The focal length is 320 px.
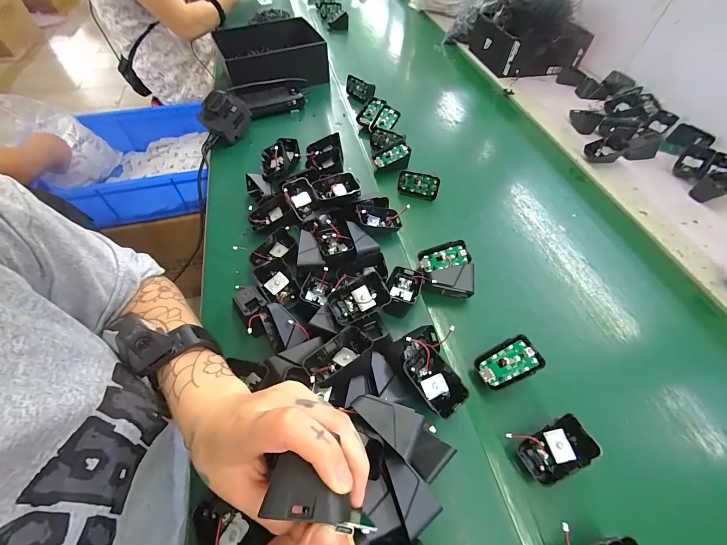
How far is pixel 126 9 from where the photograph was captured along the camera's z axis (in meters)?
0.967

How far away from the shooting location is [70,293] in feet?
0.849

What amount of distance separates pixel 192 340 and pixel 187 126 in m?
1.140

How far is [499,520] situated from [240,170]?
2.117 ft

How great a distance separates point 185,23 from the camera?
0.971 m

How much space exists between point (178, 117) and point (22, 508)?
50.12 inches

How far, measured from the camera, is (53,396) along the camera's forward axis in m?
0.178

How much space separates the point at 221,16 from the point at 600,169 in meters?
1.157

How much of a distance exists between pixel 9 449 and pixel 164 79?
1.297m

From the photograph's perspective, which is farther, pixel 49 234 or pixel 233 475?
pixel 49 234

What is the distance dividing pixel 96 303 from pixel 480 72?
1.011m

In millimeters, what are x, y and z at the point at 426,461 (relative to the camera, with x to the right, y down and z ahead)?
(58, 173, 292)

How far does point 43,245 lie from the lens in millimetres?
226

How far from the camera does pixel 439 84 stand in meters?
1.005

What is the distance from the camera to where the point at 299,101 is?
0.706 metres

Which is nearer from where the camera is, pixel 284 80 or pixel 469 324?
pixel 469 324

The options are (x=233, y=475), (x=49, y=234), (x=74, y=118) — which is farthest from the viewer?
(x=74, y=118)

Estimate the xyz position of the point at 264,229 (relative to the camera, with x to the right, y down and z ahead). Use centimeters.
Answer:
(-15.6, -6.8, 50.1)

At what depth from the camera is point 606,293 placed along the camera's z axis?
459 mm

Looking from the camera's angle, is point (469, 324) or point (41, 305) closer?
point (41, 305)

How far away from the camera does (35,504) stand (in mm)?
168

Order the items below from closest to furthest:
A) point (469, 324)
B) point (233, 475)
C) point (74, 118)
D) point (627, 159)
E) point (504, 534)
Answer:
1. point (233, 475)
2. point (504, 534)
3. point (469, 324)
4. point (627, 159)
5. point (74, 118)

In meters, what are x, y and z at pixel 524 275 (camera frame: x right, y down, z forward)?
(0.243, 0.004, 0.482)
